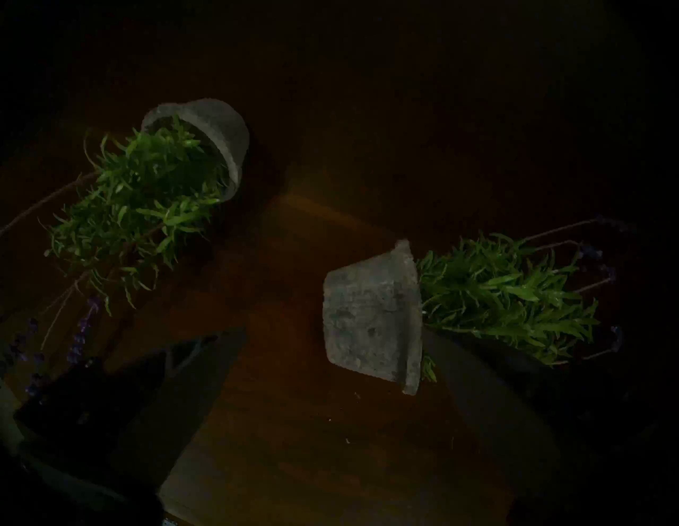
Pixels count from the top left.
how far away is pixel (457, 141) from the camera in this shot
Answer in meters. ~0.196 m
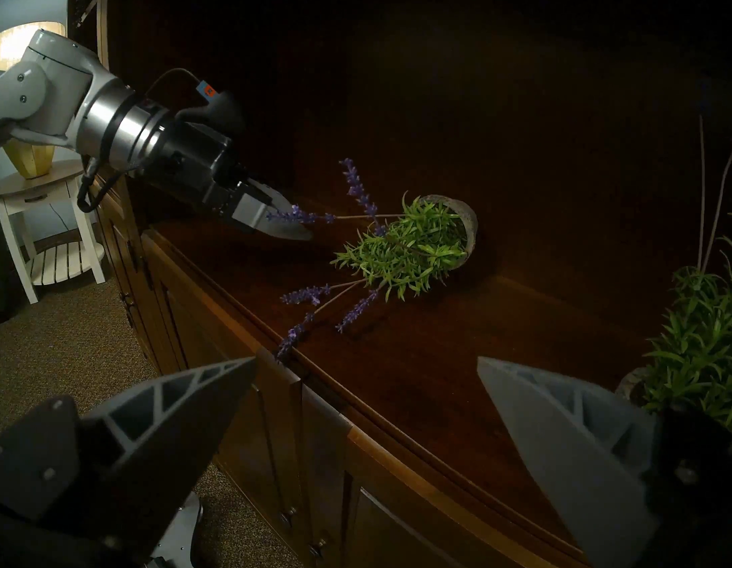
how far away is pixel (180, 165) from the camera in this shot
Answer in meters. ~0.274 m
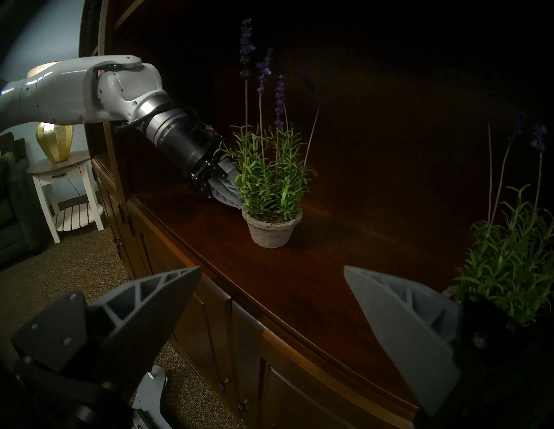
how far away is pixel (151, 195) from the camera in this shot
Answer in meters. ~0.505 m
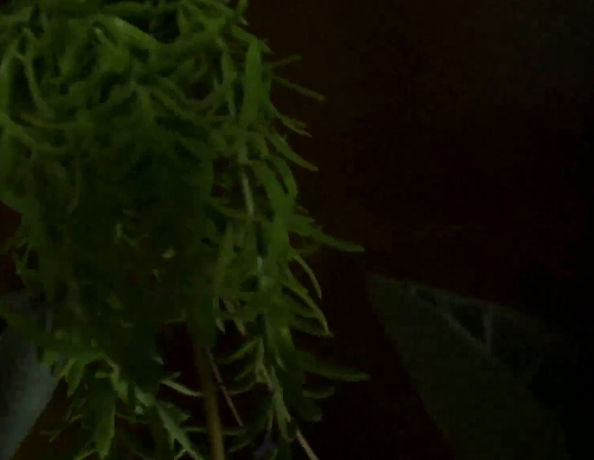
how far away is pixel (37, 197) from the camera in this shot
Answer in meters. ~0.067 m
